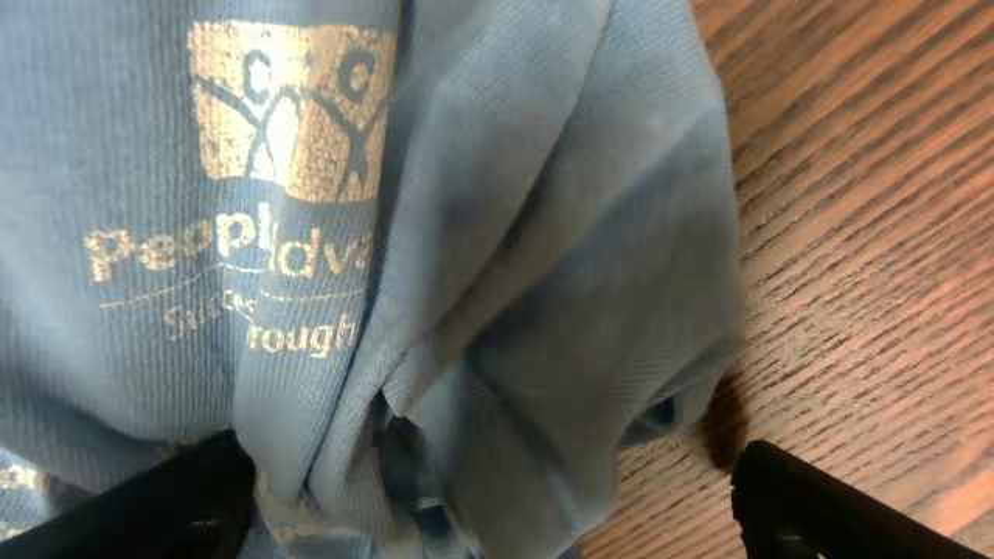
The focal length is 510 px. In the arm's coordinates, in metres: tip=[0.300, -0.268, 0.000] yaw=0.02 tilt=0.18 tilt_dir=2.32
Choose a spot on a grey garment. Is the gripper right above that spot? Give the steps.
Grey garment: pixel (322, 258)
Where the gripper would land: (493, 459)
Gap right in the picture: about -0.023 m
Gap up in the picture: about 0.042 m
Picture right, in the arm's axes = (cos(yaw), sin(yaw)) = (cos(0.02), sin(0.02)) = (1.000, 0.020)
Picture up, in the arm's axes = (-sin(yaw), cos(yaw)) = (-0.020, 1.000)
Move = gap right * picture right + gap up * picture up = -0.023 * (1.000, 0.020) + 0.042 * (-0.020, 1.000) = (-0.024, 0.042) m
Goal = tip + move = (0.300, -0.268) + (-0.024, 0.042) = (0.276, -0.226) m
Distance to move = sqrt((-0.024)^2 + 0.042^2) = 0.048 m
Lined up (within 0.02 m)? 0.048 >= 0.02, so no
